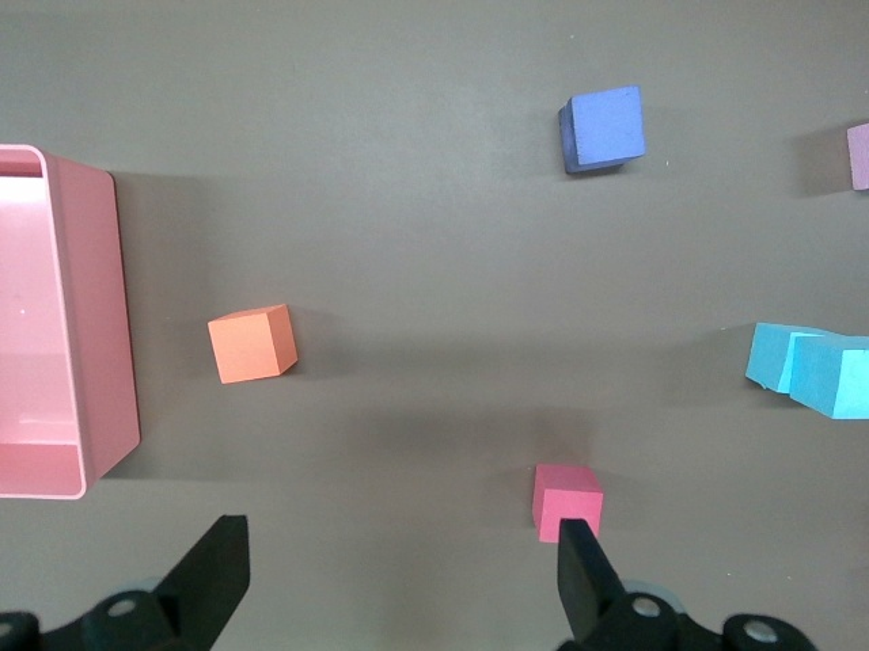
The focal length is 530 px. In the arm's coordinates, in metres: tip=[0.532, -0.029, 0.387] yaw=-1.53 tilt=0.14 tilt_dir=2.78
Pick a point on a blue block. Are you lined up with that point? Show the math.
Blue block: at (602, 122)
Going straight down, the gripper lands at: (448, 310)
Gap right in the picture ≈ 0.138 m
Gap up in the picture ≈ 0.174 m
Picture right, in the arm's axes = (cos(yaw), sin(yaw)) = (cos(-1.53), sin(-1.53)) = (0.041, -0.999)
Picture up, in the arm's axes = (-sin(yaw), cos(yaw)) = (0.999, 0.041)
Move = gap right × picture right + gap up × picture up = 0.138 × (0.041, -0.999) + 0.174 × (0.999, 0.041) = (0.179, -0.131) m
Goal = tip + move = (0.532, -0.029) + (0.179, -0.131) = (0.711, -0.160) m
Distance to move = √(0.179² + (-0.131)²) = 0.222 m
Lined up (within 0.02 m)? 0.222 ≥ 0.02, so no
